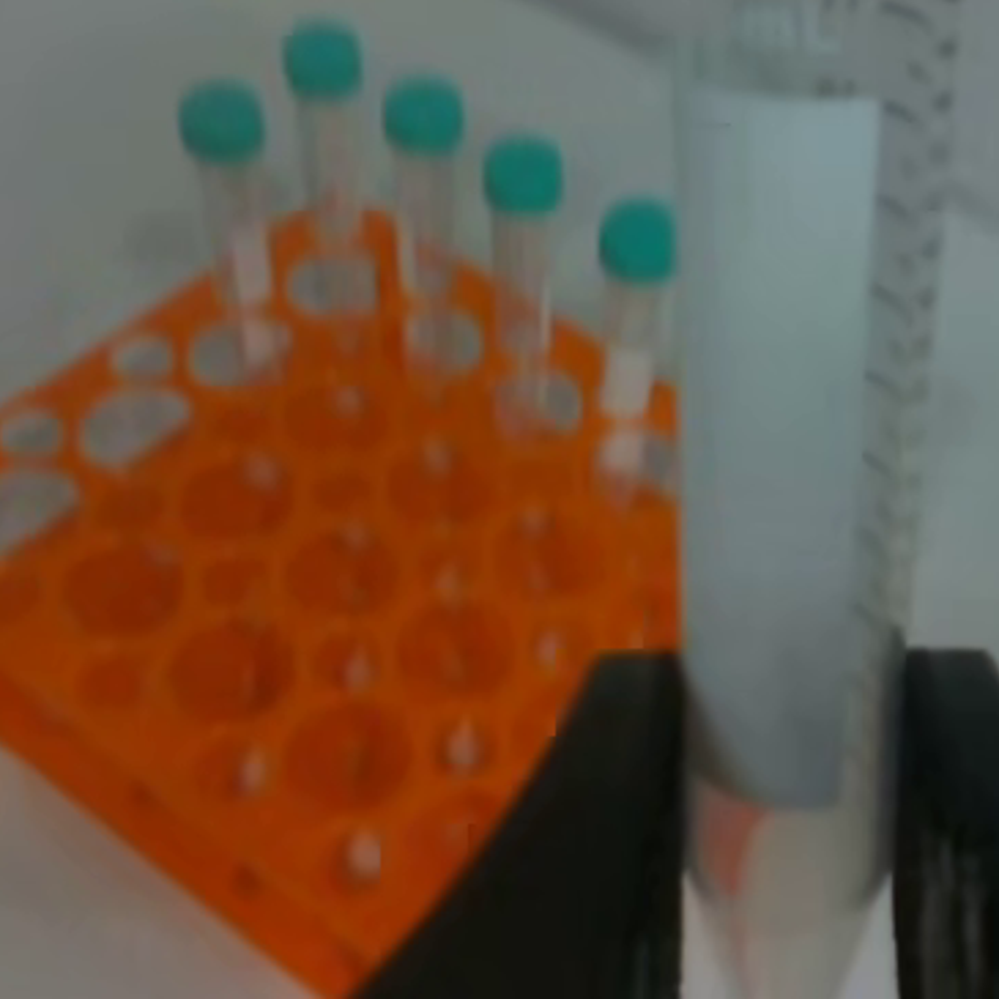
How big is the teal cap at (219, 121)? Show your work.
Real size ≈ 2.1 cm
Endpoints: (179, 121), (264, 121)
Apparent size = 264 - 179 = 85 px
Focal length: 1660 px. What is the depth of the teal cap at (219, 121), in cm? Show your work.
Distance = focal length * real size / apparent size = 1660 * 2.1 / 85 = 41.0 cm
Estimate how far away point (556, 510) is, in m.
0.451
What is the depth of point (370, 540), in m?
0.427
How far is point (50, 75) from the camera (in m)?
0.628
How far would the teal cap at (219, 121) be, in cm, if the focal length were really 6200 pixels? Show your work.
Distance = focal length * real size / apparent size = 6200 * 2.1 / 85 = 153.2 cm
